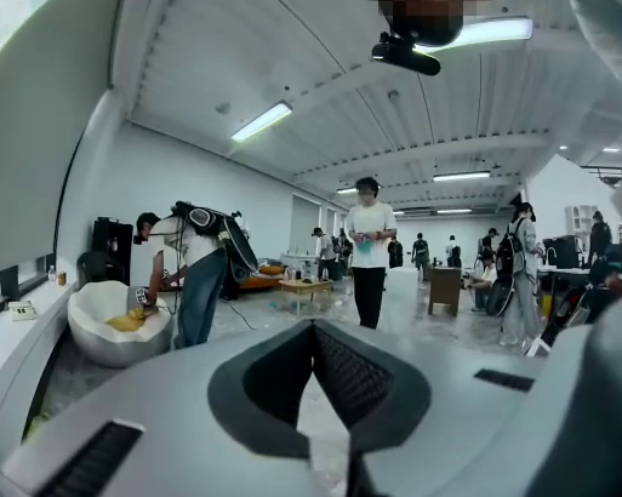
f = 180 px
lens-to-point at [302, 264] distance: 4.49 meters
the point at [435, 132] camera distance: 2.25 meters
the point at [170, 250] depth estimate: 2.75 meters
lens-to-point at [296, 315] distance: 2.53 meters
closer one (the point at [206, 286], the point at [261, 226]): The point at [206, 286]
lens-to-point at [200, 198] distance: 3.05 meters
